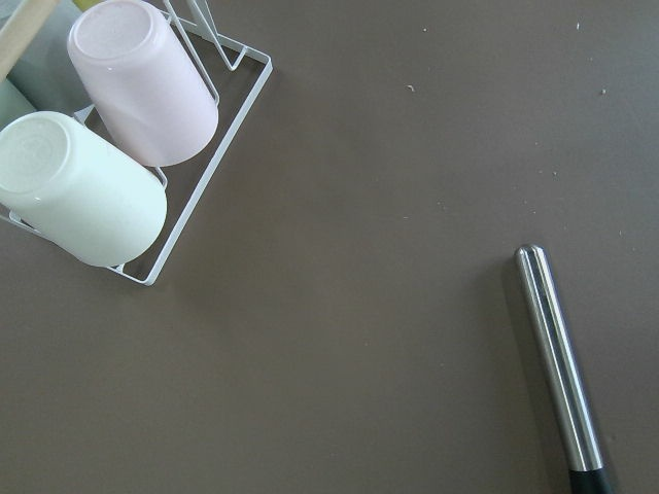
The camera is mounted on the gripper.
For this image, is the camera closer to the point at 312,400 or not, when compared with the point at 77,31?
no

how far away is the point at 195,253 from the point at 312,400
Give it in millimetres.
154mm

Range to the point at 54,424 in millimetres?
370mm

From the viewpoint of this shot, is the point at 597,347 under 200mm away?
no

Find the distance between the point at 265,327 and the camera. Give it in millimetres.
387mm

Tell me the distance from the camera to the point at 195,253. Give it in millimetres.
401mm

